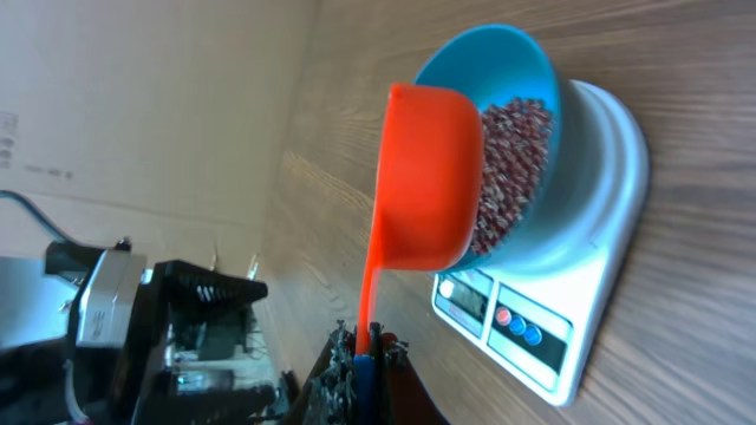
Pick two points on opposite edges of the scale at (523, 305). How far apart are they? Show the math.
Actual span: about 19.5 cm
Edges: (491, 357), (642, 134)
Span in the image = sqrt((642 - 491)^2 + (357 - 134)^2) = 269 px
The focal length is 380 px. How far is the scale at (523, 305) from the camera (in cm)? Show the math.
Depth = focal length * actual span / span in the image = 380 * 19.5 / 269 = 27.5 cm
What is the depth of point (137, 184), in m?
0.91
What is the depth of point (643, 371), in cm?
22.9
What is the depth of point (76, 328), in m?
0.21
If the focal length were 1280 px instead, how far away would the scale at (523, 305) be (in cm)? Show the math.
Depth = focal length * actual span / span in the image = 1280 * 19.5 / 269 = 92.8 cm
